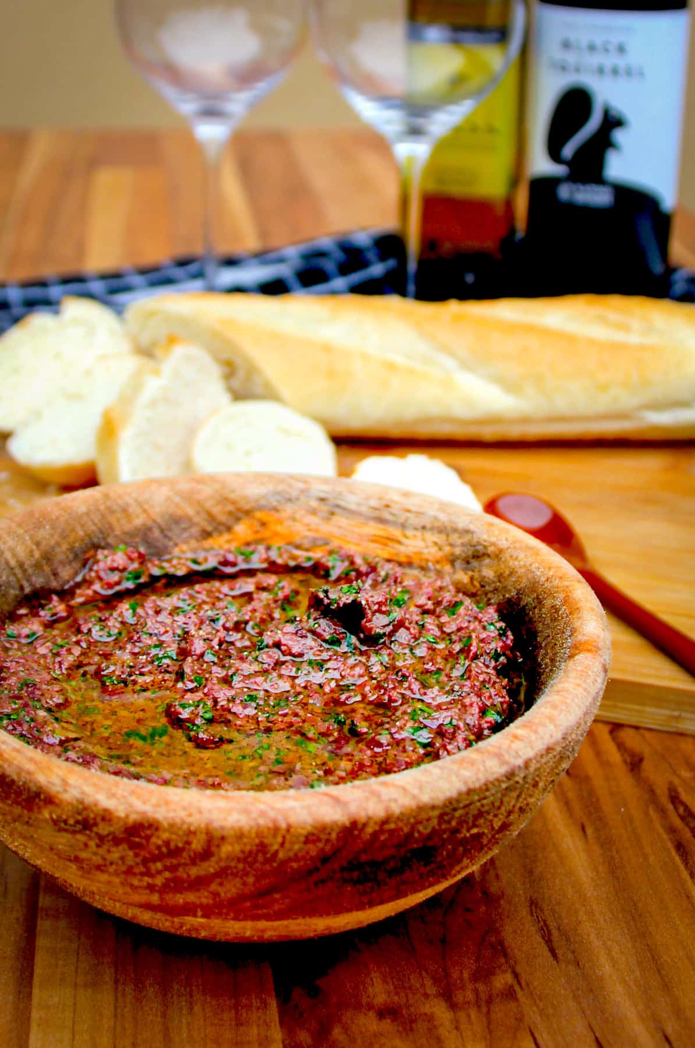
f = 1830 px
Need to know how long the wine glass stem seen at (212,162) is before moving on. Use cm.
8.0 cm
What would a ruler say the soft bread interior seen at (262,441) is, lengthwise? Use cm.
5.4 cm
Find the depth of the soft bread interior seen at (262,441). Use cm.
71.9 cm
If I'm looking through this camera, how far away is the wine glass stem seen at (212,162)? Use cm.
87.4 cm
